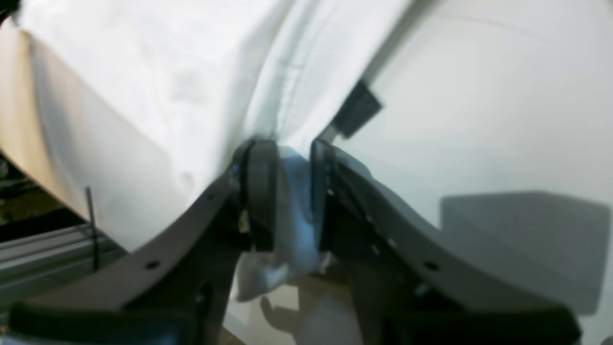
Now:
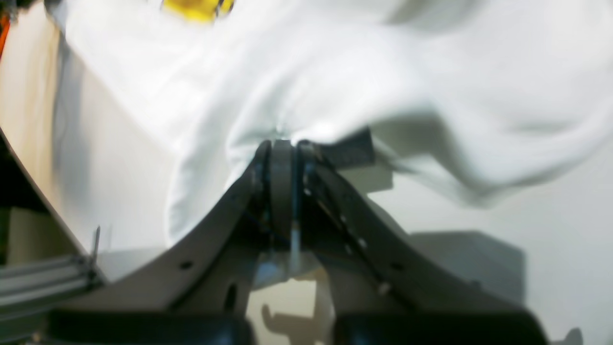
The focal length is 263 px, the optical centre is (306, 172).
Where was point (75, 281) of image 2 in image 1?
[78, 246]
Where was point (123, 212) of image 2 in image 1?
[100, 157]
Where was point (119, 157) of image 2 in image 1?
[84, 102]
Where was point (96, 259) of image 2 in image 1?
[95, 222]
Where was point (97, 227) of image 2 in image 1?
[87, 186]
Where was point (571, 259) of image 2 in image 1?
out of view
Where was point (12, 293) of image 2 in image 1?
[13, 262]
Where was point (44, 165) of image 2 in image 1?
[37, 155]
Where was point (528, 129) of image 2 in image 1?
out of view
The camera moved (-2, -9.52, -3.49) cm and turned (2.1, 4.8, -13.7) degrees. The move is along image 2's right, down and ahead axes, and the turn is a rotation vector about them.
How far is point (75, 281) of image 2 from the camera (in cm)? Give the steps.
Match in image 1: (78, 246)
Lens distortion: small
Corrected for the turn = (78, 246) rotated by (-2.1, -4.8, 13.7) degrees = (21, 199)
Parallax in y = 199 − 281 = -82 px
Pixels from centre = 199 − 172 = 27 px
Depth = (focal length × move down − pixels from centre × move ahead) ÷ parallax = (263 × (-9.52) − 27 × (-3.49)) ÷ (-82) = (-2503.76 − (-94.23)) ÷ (-82) = -2409.53 ÷ (-82) = 29.4 cm
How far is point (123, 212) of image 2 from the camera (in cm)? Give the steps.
Match in image 1: (100, 157)
Lens distortion: small
Corrected for the turn = (100, 157) rotated by (-2.1, -4.8, 13.7) degrees = (72, 112)
Parallax in y = 112 − 212 = -100 px
Pixels from centre = 112 − 172 = -60 px
Depth = (focal length × move down − pixels from centre × move ahead) ÷ parallax = (263 × (-9.52) − (-60) × (-3.49)) ÷ (-100) = (-2503.76 − 209.4) ÷ (-100) = -2713.16 ÷ (-100) = 27.1 cm
